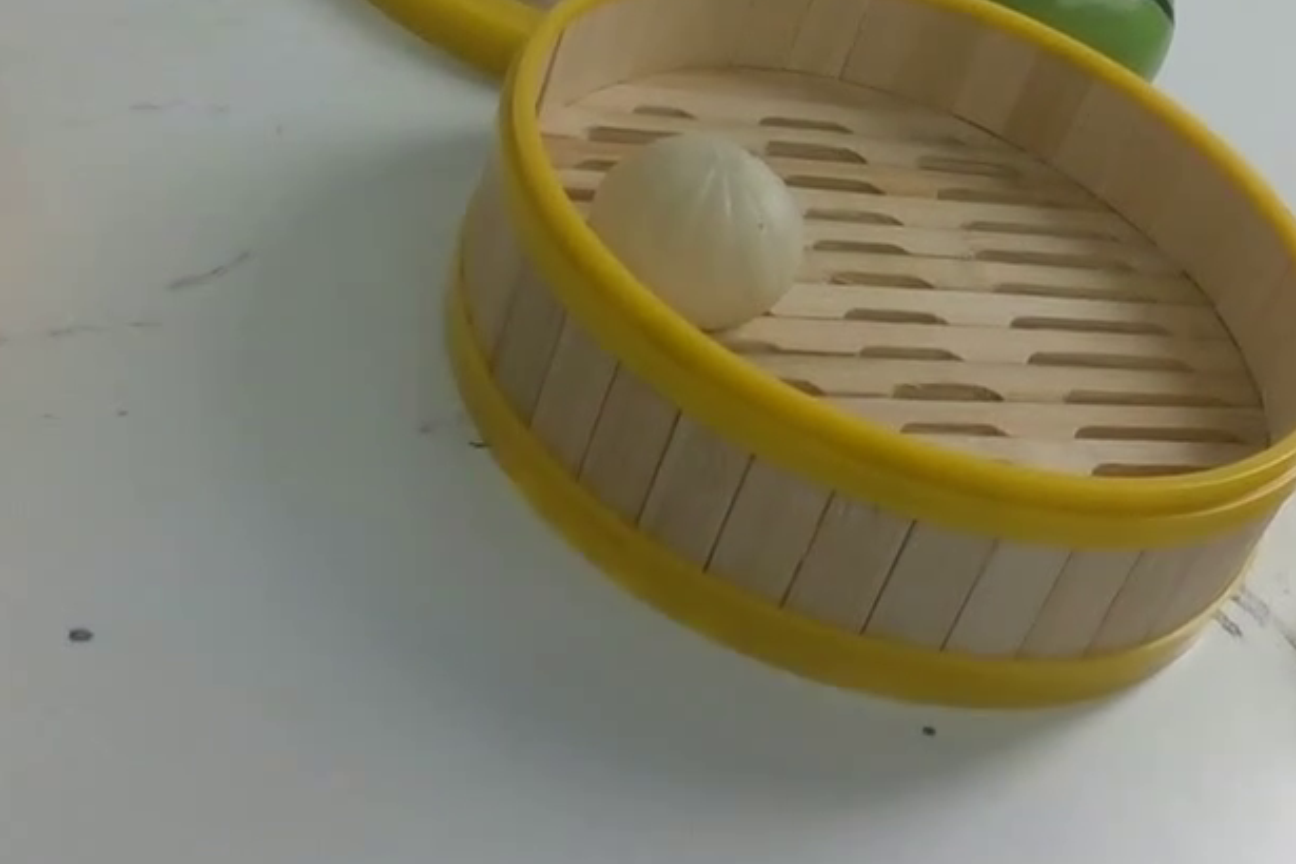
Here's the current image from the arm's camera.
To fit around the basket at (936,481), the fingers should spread 20 centimeters.
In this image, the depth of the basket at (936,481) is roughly 39 centimeters.
